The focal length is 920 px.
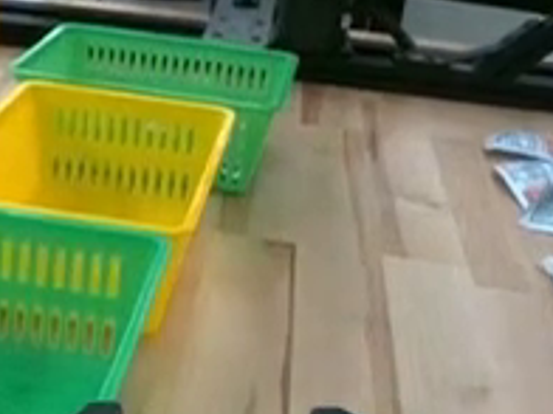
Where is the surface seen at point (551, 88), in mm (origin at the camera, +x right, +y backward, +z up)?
(208, -753, 89)

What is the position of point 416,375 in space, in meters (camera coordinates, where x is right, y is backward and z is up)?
(0.058, -0.394, -0.072)

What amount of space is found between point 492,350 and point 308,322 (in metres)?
0.081

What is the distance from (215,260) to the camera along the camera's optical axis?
45.7cm

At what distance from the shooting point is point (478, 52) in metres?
0.778

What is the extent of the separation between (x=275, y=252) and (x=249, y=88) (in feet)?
0.463

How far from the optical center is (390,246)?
49.9 centimetres

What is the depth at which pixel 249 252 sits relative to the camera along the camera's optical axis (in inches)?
18.47

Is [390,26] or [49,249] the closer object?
[49,249]

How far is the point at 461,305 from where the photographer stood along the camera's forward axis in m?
0.453

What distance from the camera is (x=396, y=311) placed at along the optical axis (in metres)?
0.438

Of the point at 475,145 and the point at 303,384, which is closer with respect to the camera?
the point at 303,384

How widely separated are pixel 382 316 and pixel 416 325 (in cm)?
1.6

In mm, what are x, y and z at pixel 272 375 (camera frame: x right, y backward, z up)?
(-2, -378, -70)

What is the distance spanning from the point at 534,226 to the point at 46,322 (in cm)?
30.4

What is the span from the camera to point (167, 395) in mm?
355

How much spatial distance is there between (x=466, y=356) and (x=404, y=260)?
8.5 centimetres

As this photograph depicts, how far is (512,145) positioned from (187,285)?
0.310 m

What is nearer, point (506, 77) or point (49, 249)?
point (49, 249)

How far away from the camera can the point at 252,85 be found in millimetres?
575

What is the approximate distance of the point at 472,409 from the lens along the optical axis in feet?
1.235
